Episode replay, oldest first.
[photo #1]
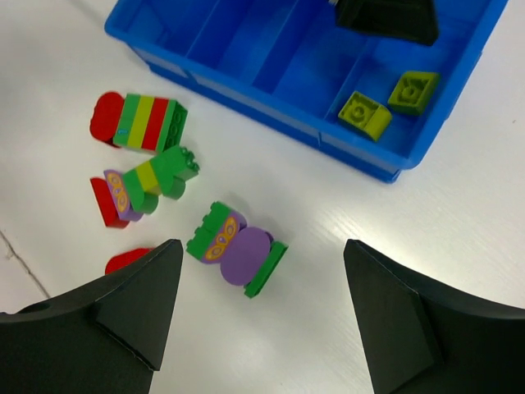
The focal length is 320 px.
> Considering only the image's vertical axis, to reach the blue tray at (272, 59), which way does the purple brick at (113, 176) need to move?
Up.
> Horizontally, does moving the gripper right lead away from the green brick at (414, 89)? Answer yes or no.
No.
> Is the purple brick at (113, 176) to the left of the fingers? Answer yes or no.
Yes.
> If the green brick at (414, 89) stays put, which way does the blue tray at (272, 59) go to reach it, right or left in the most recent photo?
Right.
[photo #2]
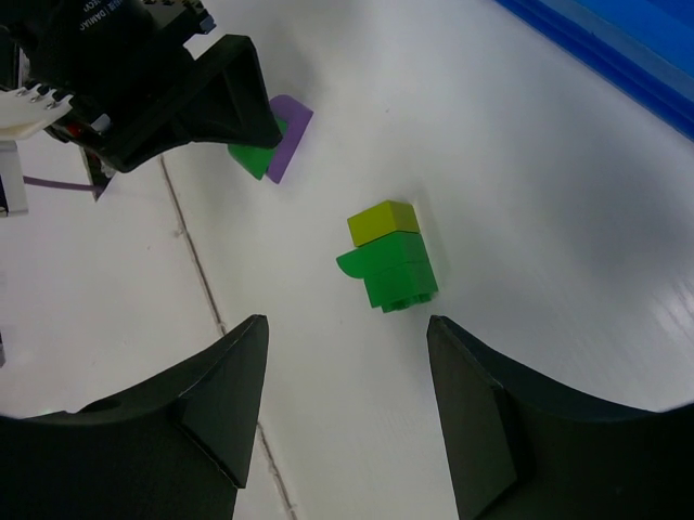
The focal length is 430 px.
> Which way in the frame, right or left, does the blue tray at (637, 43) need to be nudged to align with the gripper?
Left.
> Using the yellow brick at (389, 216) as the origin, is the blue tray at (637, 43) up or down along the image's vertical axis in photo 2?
Up.
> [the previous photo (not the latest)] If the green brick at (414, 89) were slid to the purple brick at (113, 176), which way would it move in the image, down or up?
Down.
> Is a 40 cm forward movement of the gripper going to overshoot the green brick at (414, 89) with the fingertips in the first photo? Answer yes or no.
Yes.
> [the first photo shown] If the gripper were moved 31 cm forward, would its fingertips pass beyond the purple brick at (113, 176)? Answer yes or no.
Yes.
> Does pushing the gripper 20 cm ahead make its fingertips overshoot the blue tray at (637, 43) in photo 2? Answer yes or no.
Yes.
